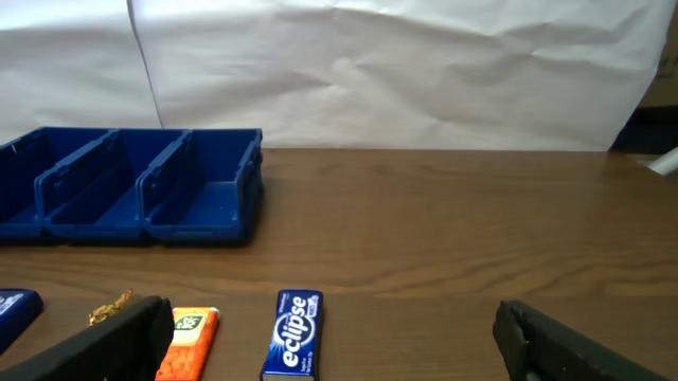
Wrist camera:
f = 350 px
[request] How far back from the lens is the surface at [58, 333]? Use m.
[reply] approximately 0.278 meters
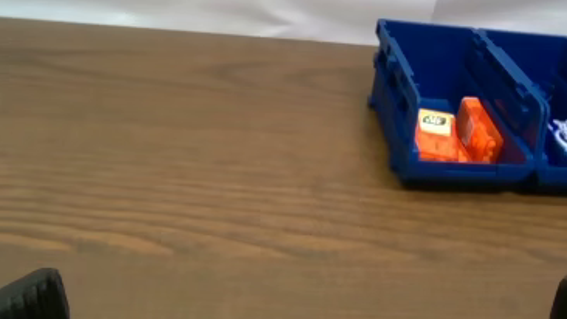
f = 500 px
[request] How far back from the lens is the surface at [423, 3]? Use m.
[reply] approximately 0.570 meters
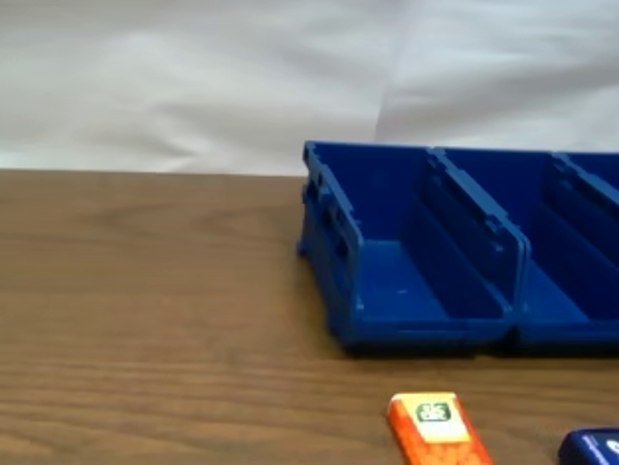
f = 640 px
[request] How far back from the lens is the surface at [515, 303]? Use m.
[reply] approximately 0.390 meters
